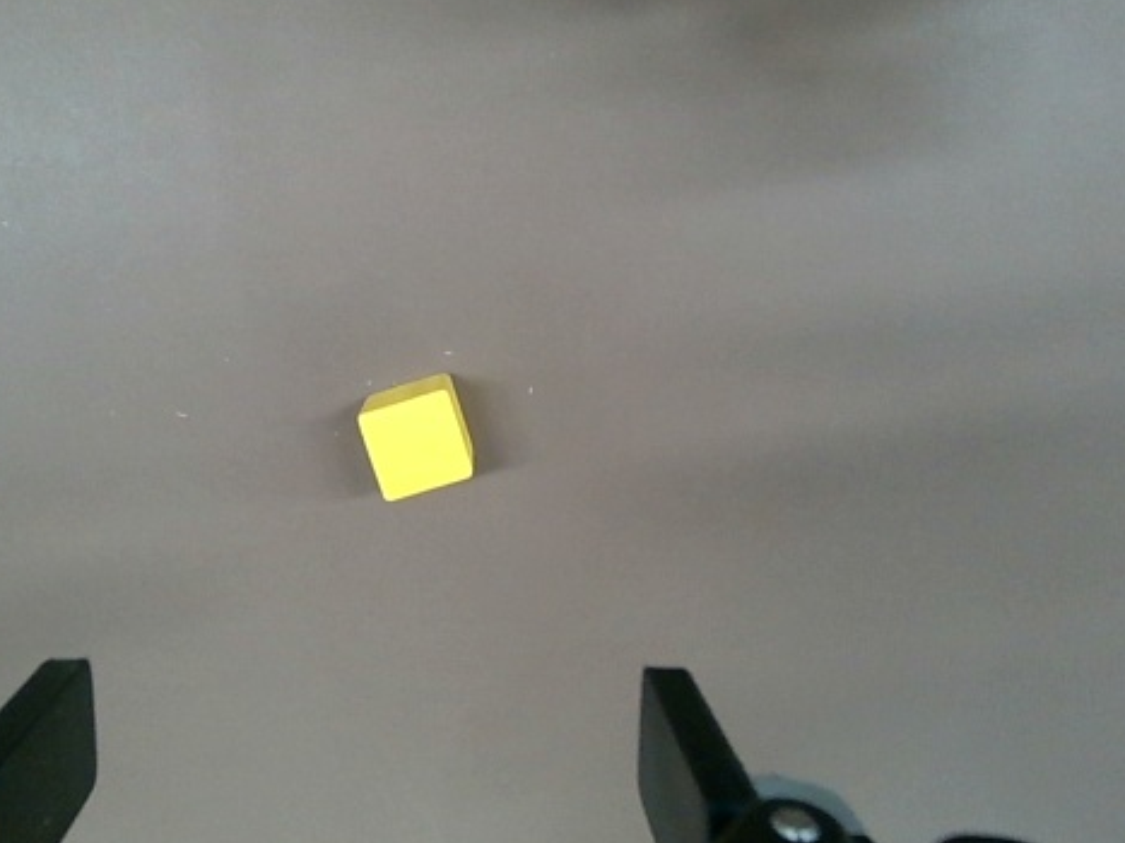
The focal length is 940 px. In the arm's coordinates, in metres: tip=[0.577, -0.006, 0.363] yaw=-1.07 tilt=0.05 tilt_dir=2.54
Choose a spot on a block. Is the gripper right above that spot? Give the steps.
Block: pixel (417, 437)
Spot straight below the gripper: (437, 368)
Offset right in the picture ≈ -0.010 m
Offset up in the picture ≈ -0.028 m
Picture right, in the arm's axes = (cos(yaw), sin(yaw)) = (cos(-1.07), sin(-1.07)) = (0.480, -0.877)
Picture up, in the arm's axes = (-sin(yaw), cos(yaw)) = (0.877, 0.480)
Move = offset right × picture right + offset up × picture up = -0.010 × (0.480, -0.877) + (-0.028) × (0.877, 0.480) = (-0.029, -0.005) m
New position = tip + move = (0.577, -0.006) + (-0.029, -0.005) = (0.548, -0.011) m
Length of the move = √((-0.029)² + (-0.005)²) = 0.029 m
Lined up (within 0.02 m)? 0.029 ≥ 0.02, so no
